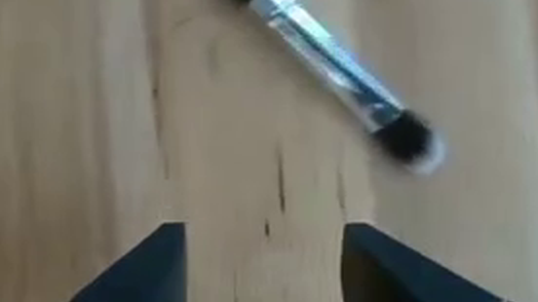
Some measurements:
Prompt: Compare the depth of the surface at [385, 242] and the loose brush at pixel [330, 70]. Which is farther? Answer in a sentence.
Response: I think the loose brush at pixel [330, 70].

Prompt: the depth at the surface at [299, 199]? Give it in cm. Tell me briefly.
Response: Looks like 14.0 cm.

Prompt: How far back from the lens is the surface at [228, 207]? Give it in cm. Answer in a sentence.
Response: It's about 13.7 cm away.

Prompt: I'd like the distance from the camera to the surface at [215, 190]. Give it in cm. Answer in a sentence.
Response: The depth is 13.7 cm.

